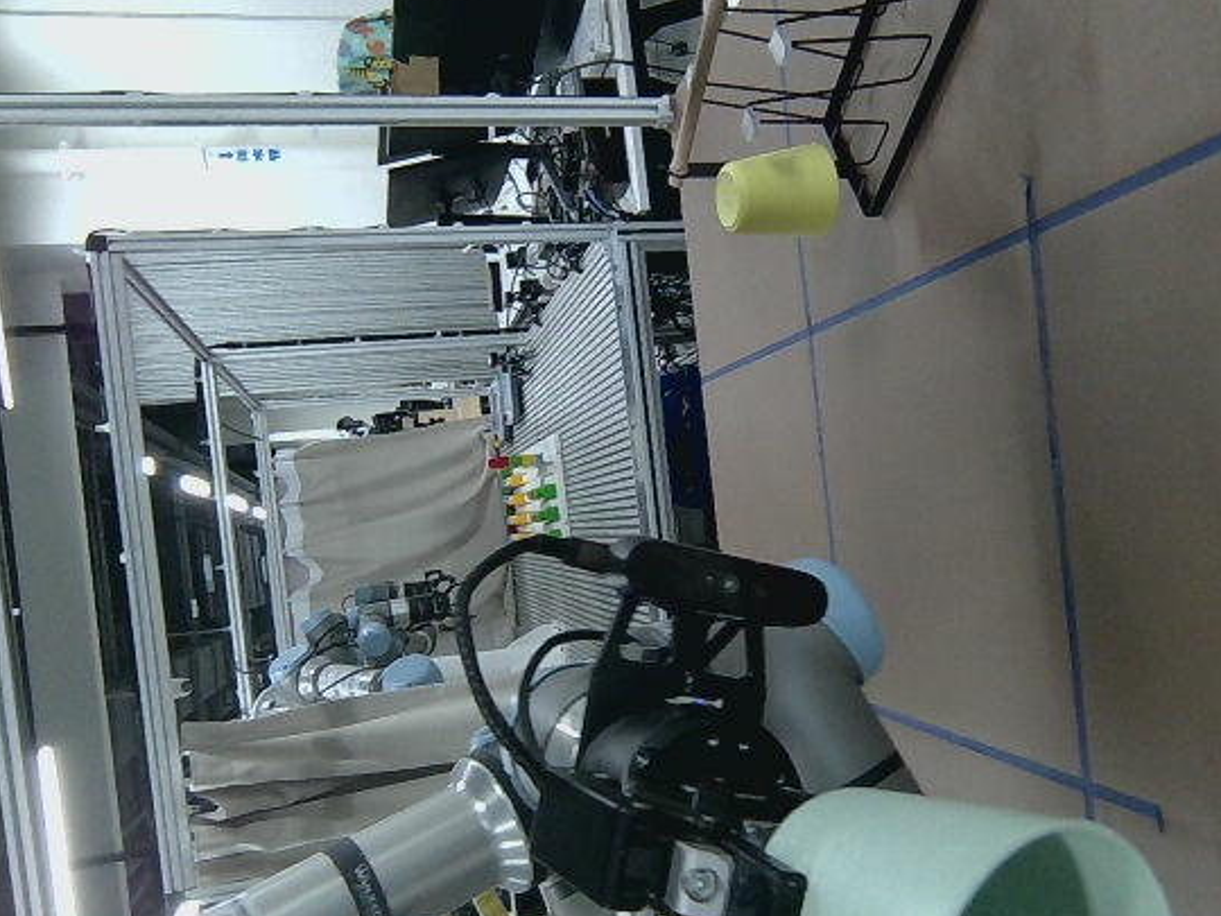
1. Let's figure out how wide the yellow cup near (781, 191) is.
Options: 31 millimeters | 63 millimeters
63 millimeters
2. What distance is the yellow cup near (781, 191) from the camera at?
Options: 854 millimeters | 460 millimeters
854 millimeters
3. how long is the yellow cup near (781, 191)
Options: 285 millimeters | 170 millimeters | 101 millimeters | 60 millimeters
101 millimeters
